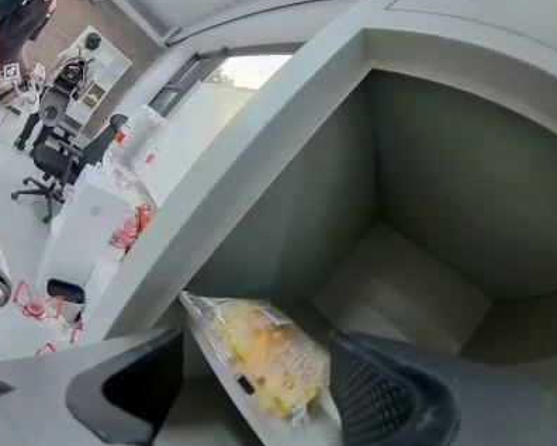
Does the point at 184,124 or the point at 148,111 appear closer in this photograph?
the point at 148,111

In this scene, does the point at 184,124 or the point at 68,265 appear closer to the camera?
the point at 68,265

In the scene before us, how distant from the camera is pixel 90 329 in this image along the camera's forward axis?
109 mm

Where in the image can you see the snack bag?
[262, 365]

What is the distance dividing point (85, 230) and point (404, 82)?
1.387m

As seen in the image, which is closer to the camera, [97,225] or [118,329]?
[118,329]

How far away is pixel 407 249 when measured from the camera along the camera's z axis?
0.400 metres

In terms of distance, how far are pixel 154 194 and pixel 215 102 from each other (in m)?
0.986

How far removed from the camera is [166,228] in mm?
105

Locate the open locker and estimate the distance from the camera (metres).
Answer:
[428, 207], 0.239 metres

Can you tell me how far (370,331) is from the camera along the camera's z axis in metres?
0.378

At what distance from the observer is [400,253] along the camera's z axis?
0.404 metres

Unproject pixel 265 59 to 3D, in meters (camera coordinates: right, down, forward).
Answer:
(-0.097, -1.492, 1.659)

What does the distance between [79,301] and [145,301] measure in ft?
4.512

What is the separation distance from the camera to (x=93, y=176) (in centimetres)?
86.3

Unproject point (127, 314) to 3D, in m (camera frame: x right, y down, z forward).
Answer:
(-0.089, 0.055, 0.103)

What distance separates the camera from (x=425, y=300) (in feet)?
1.161

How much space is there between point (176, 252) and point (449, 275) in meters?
0.461

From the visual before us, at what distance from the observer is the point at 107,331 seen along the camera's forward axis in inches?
3.92
